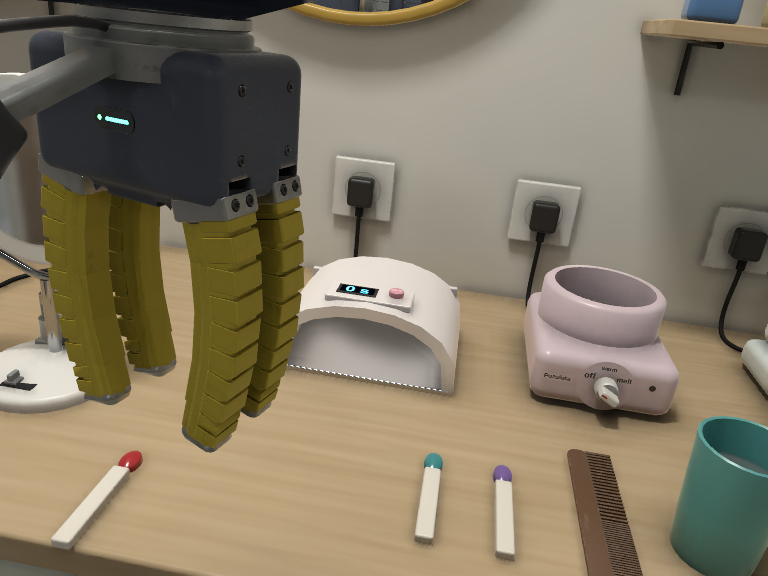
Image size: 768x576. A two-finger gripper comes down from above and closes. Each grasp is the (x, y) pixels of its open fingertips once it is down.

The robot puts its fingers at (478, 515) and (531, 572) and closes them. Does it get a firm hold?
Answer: No

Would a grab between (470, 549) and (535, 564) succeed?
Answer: No

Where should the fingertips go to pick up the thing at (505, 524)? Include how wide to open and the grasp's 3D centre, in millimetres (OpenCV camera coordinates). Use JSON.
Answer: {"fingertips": [[480, 506], [525, 514]], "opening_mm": 36, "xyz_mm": [95, 178, 502]}

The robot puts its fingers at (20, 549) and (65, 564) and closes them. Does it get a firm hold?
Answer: No

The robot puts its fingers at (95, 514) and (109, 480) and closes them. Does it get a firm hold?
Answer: No

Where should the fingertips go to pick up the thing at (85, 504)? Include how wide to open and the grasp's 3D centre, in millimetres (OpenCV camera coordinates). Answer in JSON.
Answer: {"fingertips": [[79, 492], [124, 501]], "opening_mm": 36, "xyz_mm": [-213, 158, 474]}

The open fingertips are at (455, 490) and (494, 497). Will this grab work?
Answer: No

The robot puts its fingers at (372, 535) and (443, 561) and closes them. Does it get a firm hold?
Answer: No

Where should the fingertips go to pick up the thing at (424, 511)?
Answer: [[407, 493], [451, 501]]

